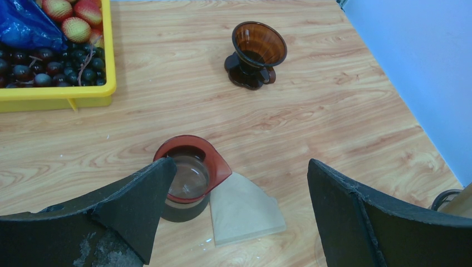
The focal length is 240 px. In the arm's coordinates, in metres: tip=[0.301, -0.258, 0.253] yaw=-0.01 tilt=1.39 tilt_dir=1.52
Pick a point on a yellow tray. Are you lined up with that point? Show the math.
Yellow tray: at (20, 99)
Spot straight below the gripper: (194, 222)
Offset right in the image ≈ -0.252 m
Offset up in the image ≈ 0.136 m
Image right, in the arm's axes = (cos(yaw), sin(yaw)) = (cos(-0.01), sin(-0.01)) = (1.000, -0.010)
Image up, in the arm's axes = (-sin(yaw), cos(yaw)) = (0.010, 1.000)
Move = offset right × image right + offset up × image up = -0.252 × (1.000, -0.010) + 0.136 × (0.010, 1.000) = (-0.251, 0.139) m
Goal = tip + move = (0.301, -0.258) + (-0.251, 0.139) = (0.050, -0.119) m
Distance to move = √((-0.251)² + 0.139²) = 0.287 m
Lined up (within 0.02 m)? 0.287 ≥ 0.02, so no
